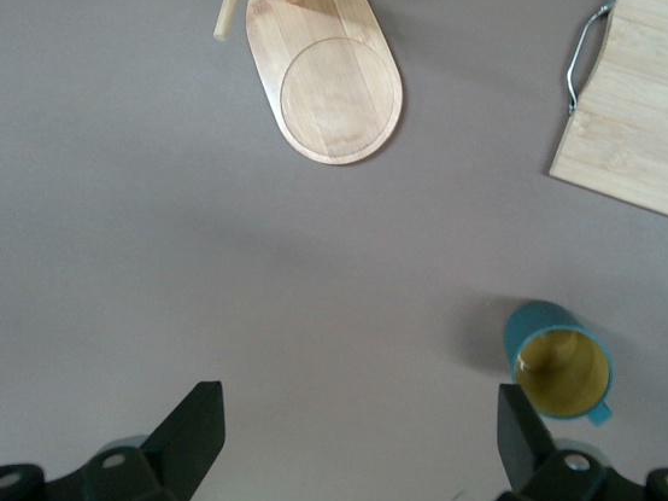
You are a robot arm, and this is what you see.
Input: Hauling the cup over to the light wooden mug tree, which side of the cup is the trailing side, right or left?
(A) right
(B) left
Output: A
Input: Swinging the camera left or right would put the cup closer to the centre of view. Which is it?
(A) left
(B) right
Output: B
Input: If the gripper needs to retreat from the light wooden mug tree, does it go right or left from the camera's viewpoint?
(A) right
(B) left
Output: A
